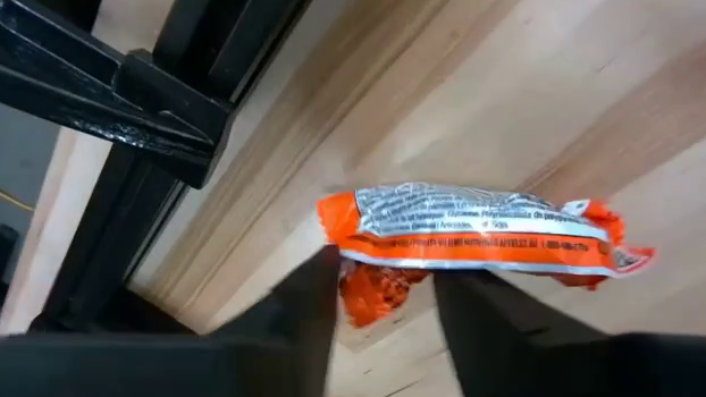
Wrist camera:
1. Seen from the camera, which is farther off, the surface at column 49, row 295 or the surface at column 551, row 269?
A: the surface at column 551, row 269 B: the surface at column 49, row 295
B: the surface at column 49, row 295
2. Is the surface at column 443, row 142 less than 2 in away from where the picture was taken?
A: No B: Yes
A: No
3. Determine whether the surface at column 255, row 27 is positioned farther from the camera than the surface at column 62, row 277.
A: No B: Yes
A: No
